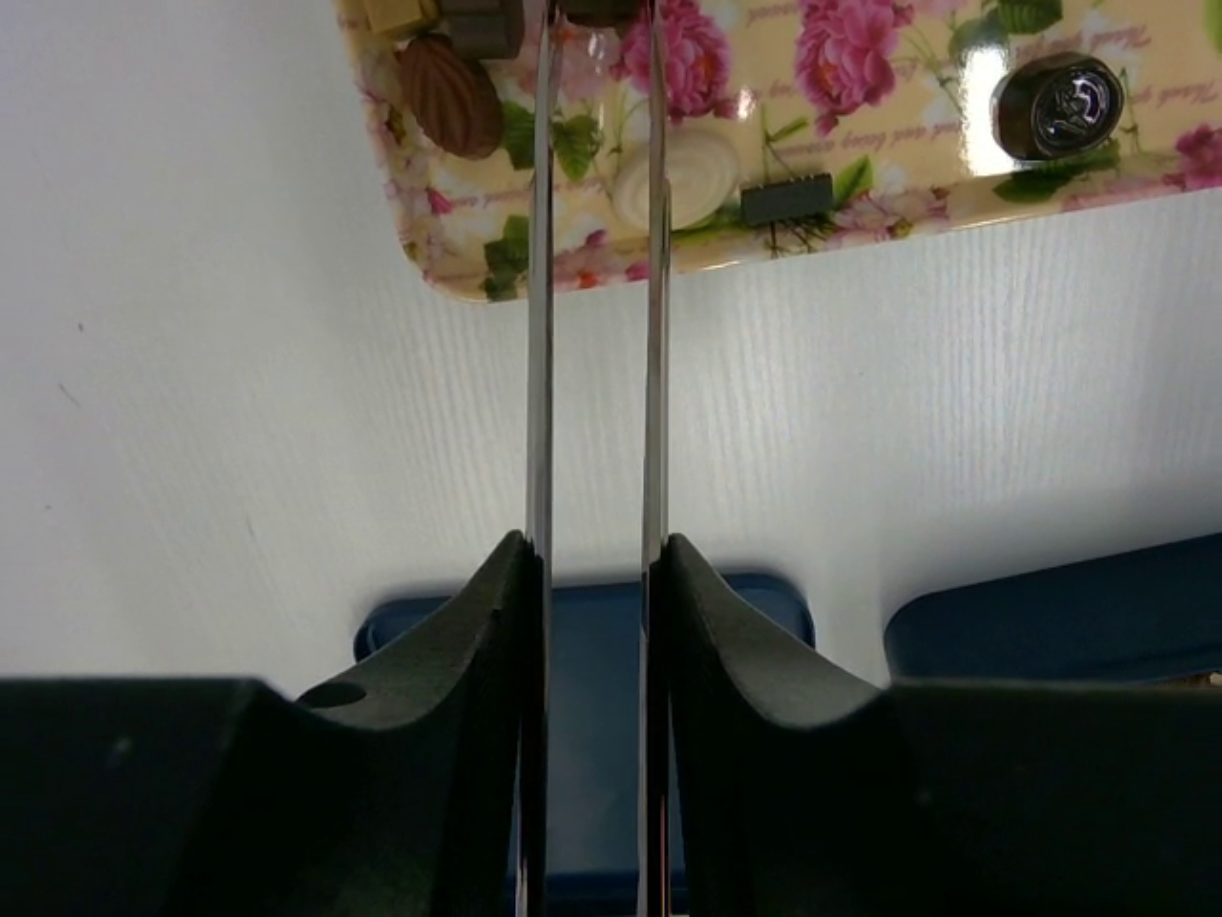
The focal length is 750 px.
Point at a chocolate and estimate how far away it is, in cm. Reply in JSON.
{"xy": [447, 90], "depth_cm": 20.7}
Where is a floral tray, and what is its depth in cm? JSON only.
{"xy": [860, 90], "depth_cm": 21.2}
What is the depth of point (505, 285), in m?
0.233
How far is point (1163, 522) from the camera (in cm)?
26.4
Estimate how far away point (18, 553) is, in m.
0.312
